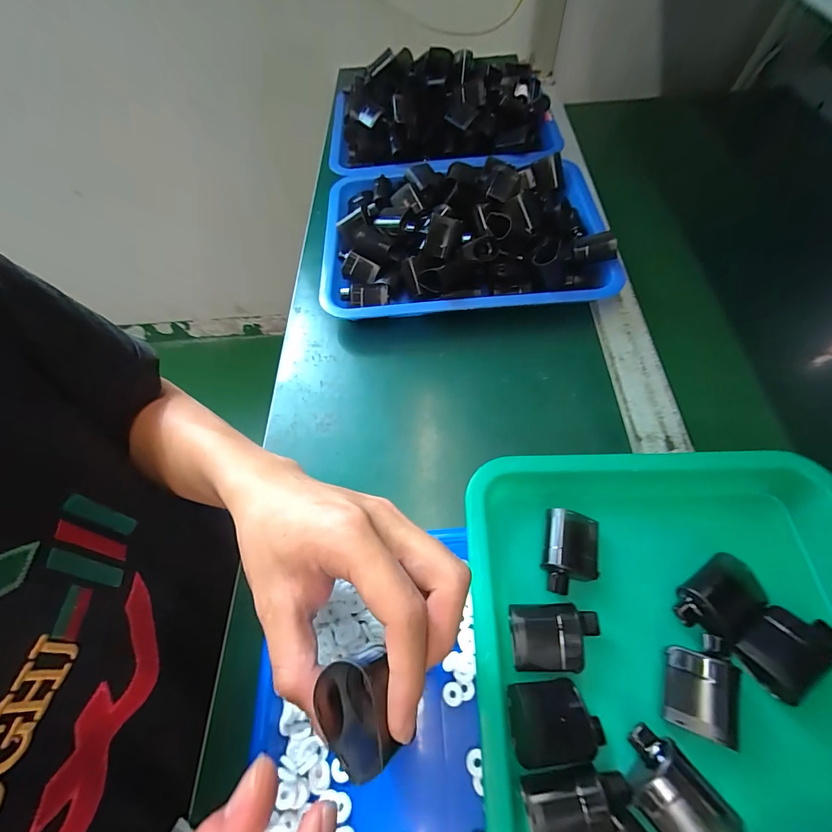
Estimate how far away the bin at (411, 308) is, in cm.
47.1
